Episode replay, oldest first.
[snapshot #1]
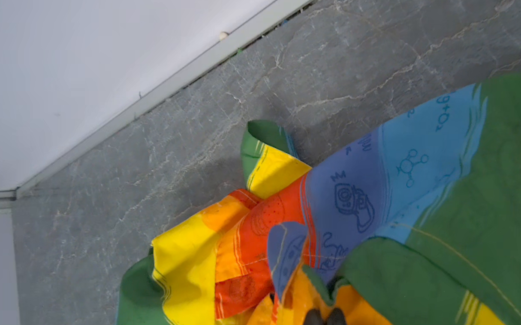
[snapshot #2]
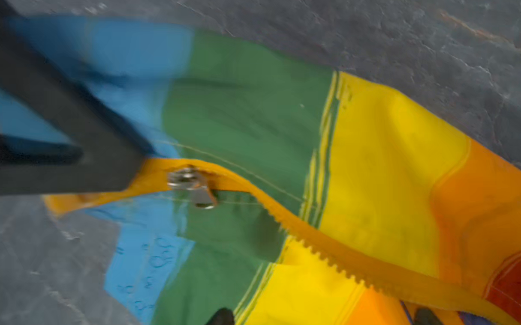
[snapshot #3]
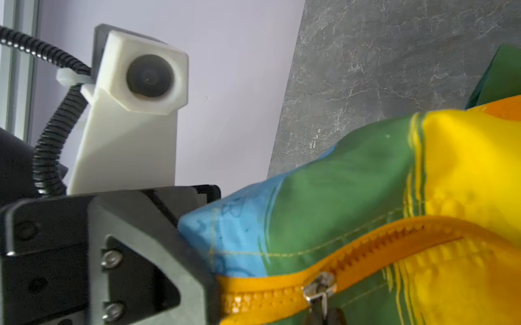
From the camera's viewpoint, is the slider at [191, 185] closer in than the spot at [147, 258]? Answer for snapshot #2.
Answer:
Yep.
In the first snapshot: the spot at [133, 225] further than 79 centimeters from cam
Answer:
Nope.
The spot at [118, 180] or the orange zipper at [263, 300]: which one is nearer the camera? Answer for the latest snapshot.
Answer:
The orange zipper at [263, 300].
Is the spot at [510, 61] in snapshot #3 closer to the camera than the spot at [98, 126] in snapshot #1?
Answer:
Yep.
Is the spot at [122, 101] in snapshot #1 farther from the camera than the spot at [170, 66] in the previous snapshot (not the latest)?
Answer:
Yep.
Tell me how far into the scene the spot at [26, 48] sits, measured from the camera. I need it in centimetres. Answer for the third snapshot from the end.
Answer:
32.3 centimeters.
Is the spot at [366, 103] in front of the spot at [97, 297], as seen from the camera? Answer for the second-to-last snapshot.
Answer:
Yep.
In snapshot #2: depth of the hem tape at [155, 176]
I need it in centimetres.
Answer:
11.5 centimeters.
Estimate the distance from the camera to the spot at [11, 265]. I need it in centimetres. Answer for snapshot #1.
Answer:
69.6 centimeters.
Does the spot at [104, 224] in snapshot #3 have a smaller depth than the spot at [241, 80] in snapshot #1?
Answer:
Yep.
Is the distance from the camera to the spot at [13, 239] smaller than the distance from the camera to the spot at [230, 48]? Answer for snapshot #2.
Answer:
Nope.
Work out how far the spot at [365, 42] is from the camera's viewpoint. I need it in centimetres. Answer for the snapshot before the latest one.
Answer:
23.9 centimeters.
